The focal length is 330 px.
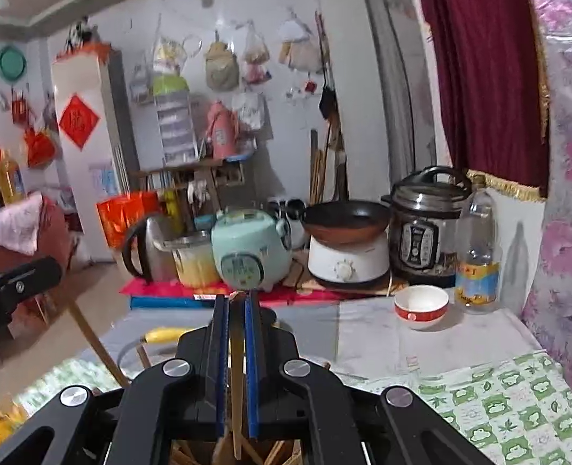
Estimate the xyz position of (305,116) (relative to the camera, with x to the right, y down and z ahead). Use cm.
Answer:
(15.8, -83.5, 227.8)

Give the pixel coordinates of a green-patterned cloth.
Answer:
(504, 412)

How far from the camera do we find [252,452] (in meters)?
0.27

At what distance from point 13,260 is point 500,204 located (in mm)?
2049

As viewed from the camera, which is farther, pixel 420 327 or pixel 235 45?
pixel 235 45

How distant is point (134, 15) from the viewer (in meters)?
2.04

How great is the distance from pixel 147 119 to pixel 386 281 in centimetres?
228.1

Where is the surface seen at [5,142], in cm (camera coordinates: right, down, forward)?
(-235.0, -76.1, 194.9)

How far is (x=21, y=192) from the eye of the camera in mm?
1418

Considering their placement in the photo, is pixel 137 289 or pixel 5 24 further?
pixel 5 24

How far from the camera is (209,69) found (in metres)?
2.15

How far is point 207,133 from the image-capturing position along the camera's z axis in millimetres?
2068

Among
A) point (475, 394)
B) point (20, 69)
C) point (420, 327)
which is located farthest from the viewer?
point (20, 69)

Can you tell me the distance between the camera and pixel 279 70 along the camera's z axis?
216.8 cm

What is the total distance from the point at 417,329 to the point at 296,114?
196.2cm

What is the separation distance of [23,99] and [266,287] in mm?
2888

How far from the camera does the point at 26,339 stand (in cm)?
141.1

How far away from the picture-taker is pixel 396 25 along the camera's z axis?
1884 mm
